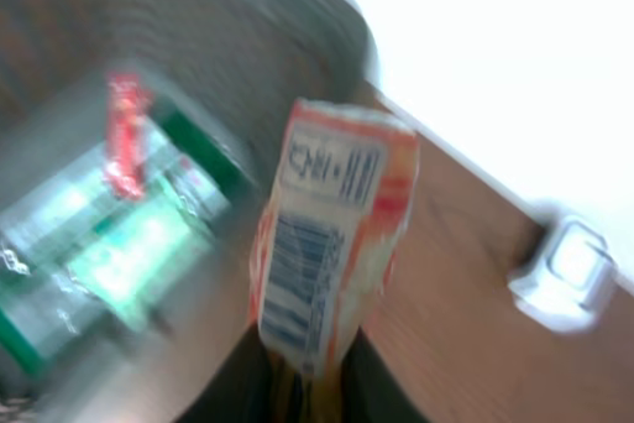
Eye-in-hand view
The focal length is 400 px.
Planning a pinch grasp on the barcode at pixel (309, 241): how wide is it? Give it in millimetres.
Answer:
Something like 13 millimetres.
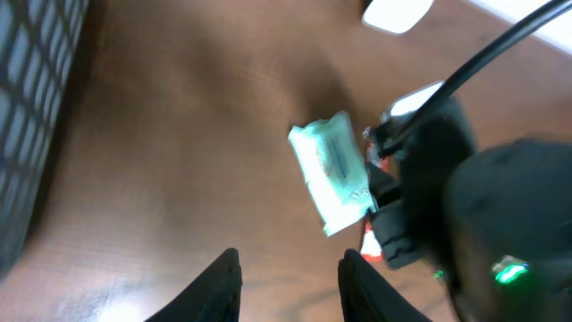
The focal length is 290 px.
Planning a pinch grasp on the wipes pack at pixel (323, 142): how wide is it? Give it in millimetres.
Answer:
Something like 80 millimetres.
